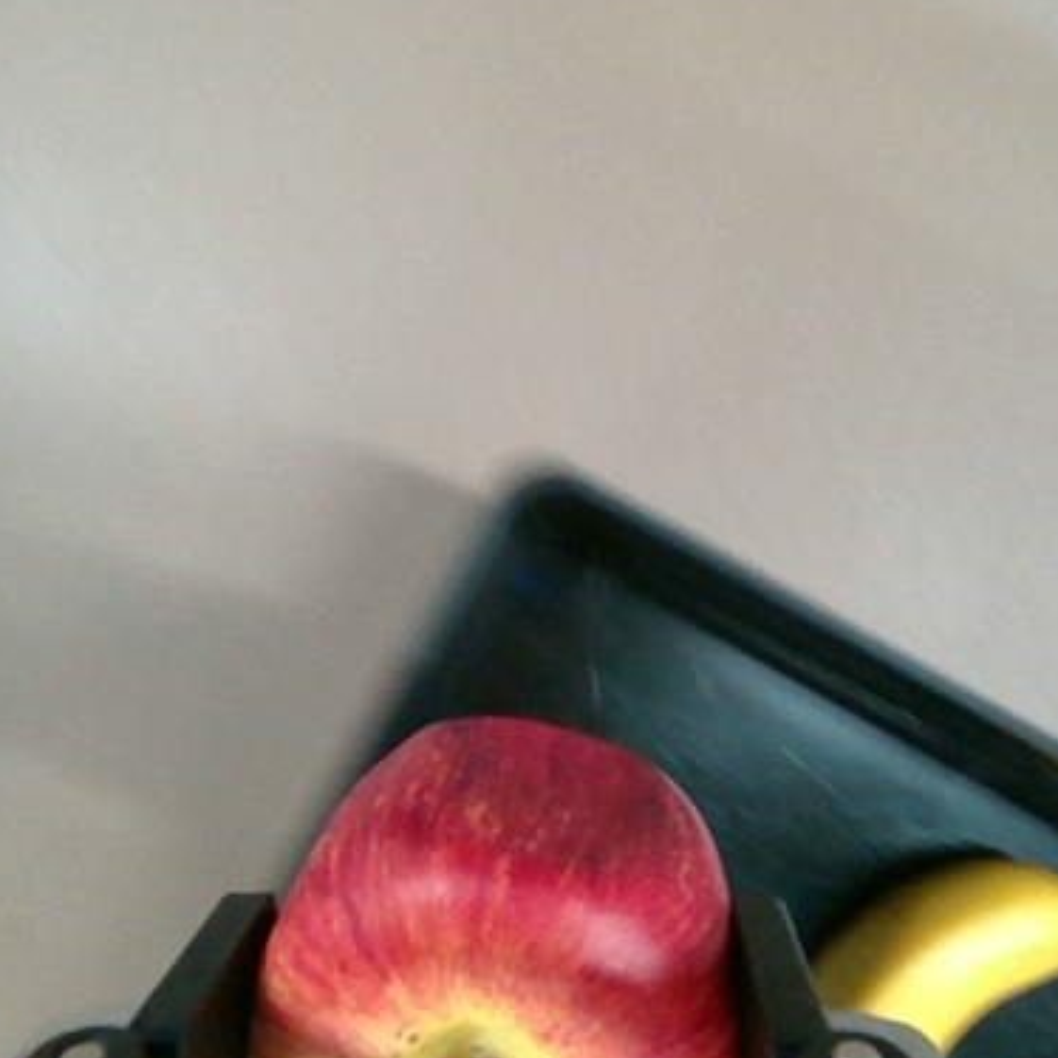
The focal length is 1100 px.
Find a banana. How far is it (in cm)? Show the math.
Pixel: (977, 932)
Endpoints: (958, 864), (1009, 999)
Size in the image = √((1009 - 958)² + (999 - 864)²) = 144 px
Real size ≈ 4.2 cm
Depth = focal length × real size / size in the image = 1100 × 4.2 / 144 = 32.1 cm
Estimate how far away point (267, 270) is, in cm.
34.8
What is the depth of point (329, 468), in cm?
35.0
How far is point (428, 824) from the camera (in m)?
0.138
